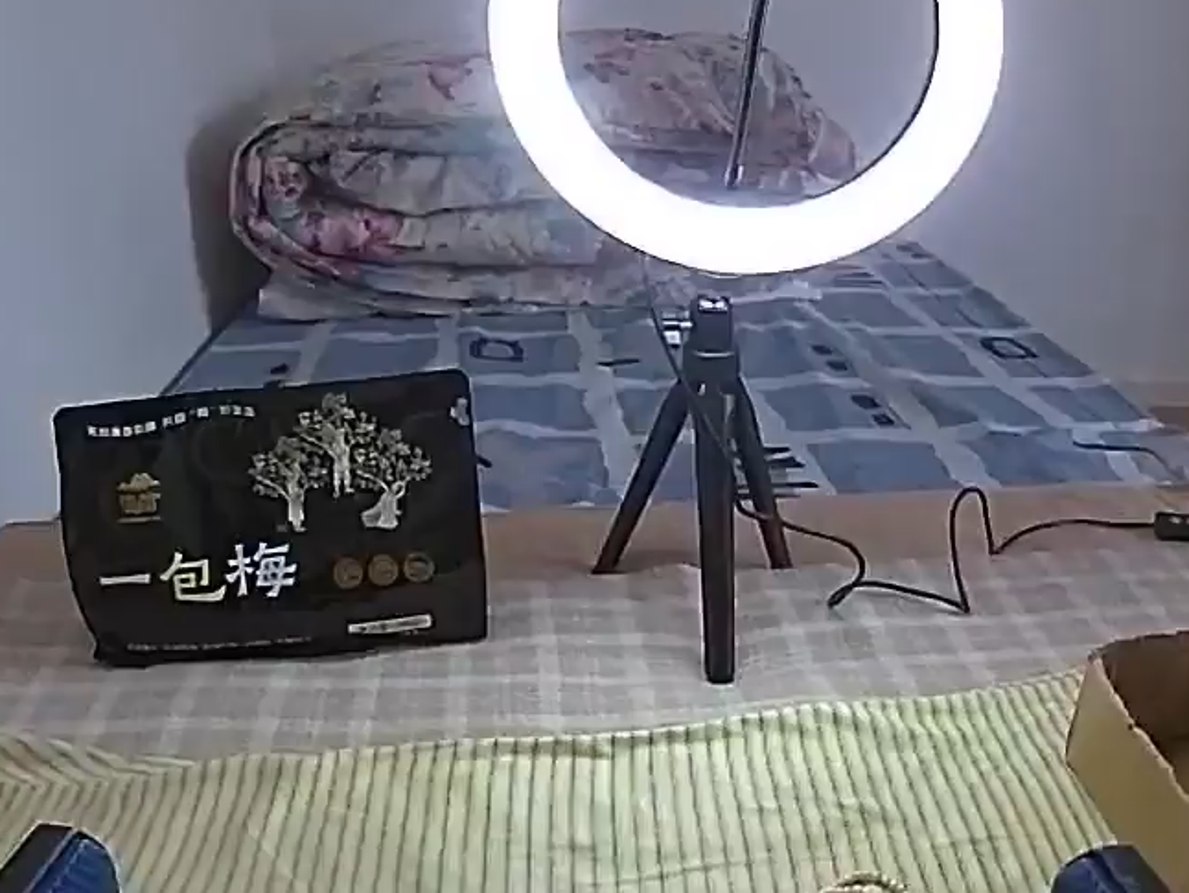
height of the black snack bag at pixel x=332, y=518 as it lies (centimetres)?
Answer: Approx. 13.2 cm.
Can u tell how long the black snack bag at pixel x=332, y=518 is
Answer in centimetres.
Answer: Approx. 23.4 cm.
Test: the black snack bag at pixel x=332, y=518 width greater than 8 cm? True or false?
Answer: True.
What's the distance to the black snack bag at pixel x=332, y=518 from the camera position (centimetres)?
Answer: Approx. 61.0 cm.
